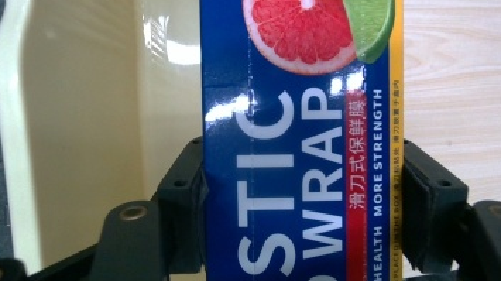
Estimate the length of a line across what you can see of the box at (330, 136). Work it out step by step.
Physical size ≈ 5.3 cm
Edge pixels: (205, 136), (401, 136)
Size in the image = 401 − 205 = 196 px
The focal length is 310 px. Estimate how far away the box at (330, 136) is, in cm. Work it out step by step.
Distance from the camera = focal length × physical size / size in the image = 310 × 5.3 / 196 = 8.4 cm
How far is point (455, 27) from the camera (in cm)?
31.3
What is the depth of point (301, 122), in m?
0.082
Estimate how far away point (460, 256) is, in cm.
7.1
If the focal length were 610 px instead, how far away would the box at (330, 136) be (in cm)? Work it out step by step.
Distance from the camera = focal length × physical size / size in the image = 610 × 5.3 / 196 = 16.5 cm
